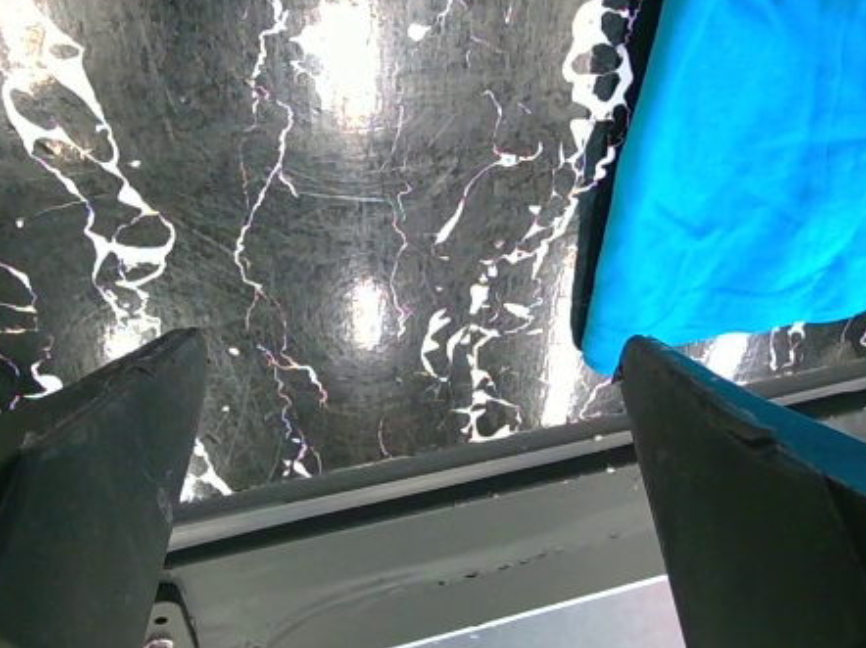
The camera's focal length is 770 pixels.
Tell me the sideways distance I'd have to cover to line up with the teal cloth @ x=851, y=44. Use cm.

right by 14.3

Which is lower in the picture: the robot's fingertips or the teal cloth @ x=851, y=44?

the robot's fingertips

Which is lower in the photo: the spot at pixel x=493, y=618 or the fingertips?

the spot at pixel x=493, y=618

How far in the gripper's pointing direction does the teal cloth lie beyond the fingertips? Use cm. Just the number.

13.4

